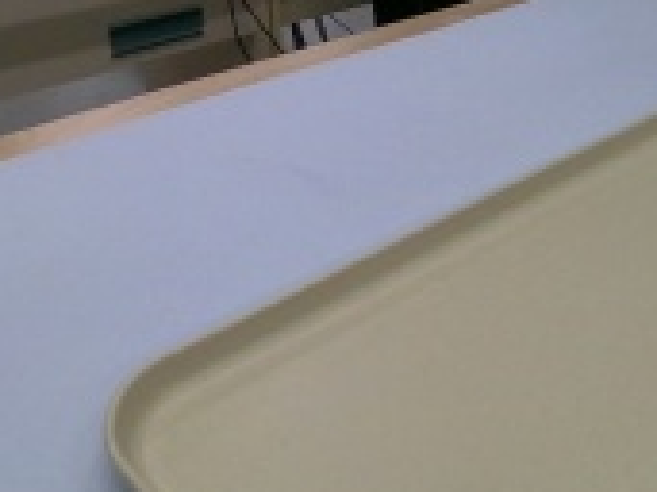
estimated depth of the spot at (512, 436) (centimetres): 23.5
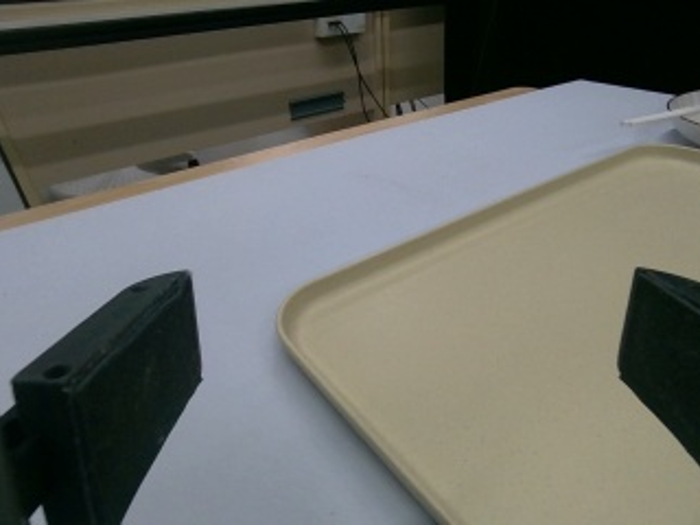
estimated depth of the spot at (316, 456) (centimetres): 17.6
